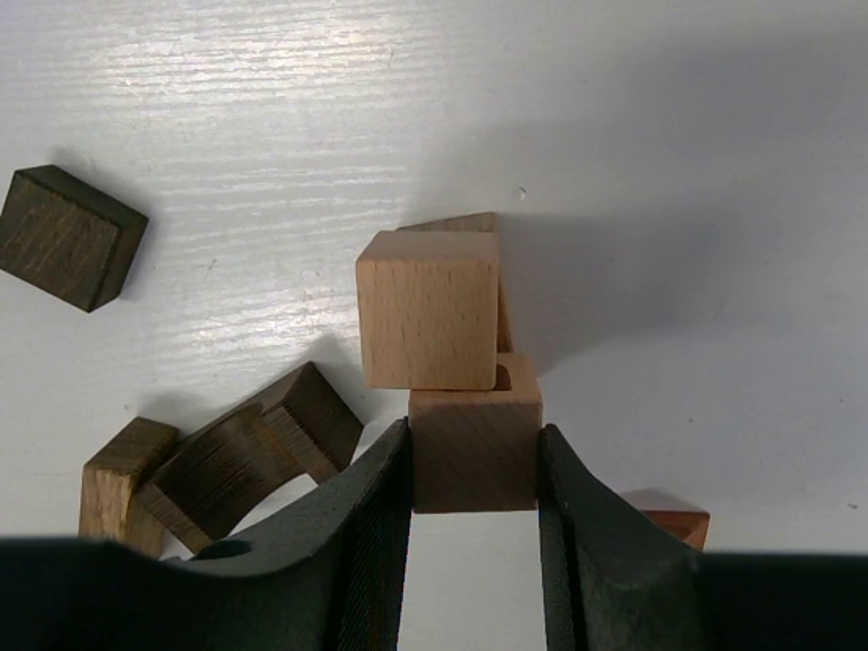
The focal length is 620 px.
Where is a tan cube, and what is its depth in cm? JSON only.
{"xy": [473, 446], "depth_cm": 13.9}
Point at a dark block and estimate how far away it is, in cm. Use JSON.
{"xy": [71, 234], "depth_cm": 16.8}
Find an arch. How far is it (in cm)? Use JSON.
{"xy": [237, 456], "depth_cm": 19.8}
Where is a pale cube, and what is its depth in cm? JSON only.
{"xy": [429, 309], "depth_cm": 13.2}
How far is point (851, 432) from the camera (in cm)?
21.3
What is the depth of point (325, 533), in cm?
8.0
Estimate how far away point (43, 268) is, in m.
0.172
